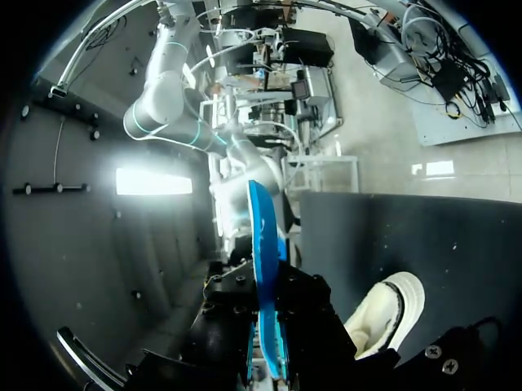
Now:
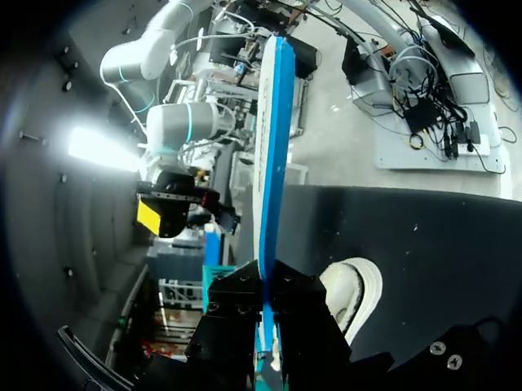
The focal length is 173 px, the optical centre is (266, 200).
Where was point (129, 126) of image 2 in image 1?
[172, 152]
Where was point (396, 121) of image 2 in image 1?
[428, 92]
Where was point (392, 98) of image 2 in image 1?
[416, 69]
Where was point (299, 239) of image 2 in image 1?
[353, 249]
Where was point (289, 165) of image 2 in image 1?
[338, 159]
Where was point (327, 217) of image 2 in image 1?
[375, 229]
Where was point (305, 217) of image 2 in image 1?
[356, 228]
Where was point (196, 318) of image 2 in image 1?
hidden
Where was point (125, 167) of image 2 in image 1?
[178, 192]
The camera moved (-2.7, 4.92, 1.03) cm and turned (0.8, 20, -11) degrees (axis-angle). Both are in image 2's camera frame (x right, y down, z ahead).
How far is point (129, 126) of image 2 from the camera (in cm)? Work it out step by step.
Same point in image 1: (172, 152)
Lens distortion: too large to triangulate
Depth ≈ 275.3 cm
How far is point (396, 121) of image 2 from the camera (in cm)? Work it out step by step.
Same point in image 1: (428, 92)
Lens distortion: too large to triangulate
Depth ≈ 65.2 cm
